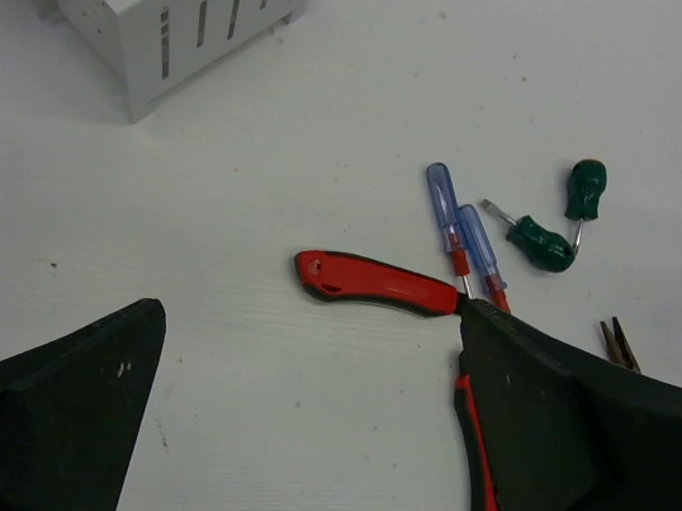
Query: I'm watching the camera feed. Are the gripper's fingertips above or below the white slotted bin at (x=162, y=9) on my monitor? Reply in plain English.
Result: In the image, the gripper's fingertips are below the white slotted bin at (x=162, y=9).
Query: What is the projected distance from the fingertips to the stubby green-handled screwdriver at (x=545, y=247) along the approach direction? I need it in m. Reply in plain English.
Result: Along the tool axis, the stubby green-handled screwdriver at (x=545, y=247) sits beyond the tool tip by 0.200 m.
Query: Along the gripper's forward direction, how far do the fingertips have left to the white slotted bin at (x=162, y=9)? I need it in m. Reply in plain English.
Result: Depth-wise, along the approach, the white slotted bin at (x=162, y=9) lies in front of the fingers by 0.212 m.
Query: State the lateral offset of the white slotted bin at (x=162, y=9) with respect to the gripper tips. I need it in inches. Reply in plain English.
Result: I need to move sideways to line up with the white slotted bin at (x=162, y=9), and the move is 3.6 in to the left.
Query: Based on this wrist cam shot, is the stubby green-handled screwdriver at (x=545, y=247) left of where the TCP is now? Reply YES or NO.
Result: NO
